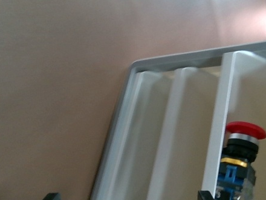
### Which is closer: pixel x=173, y=6, pixel x=247, y=142?
Pixel x=247, y=142, by the look of it.

### What distance separates the drawer at x=185, y=161 from the camera?
About 25.4 cm from the camera.

### Would you say the red-capped button at x=245, y=136 is behind pixel x=54, y=130, depth-wise, from the camera's view? (yes/no)
no

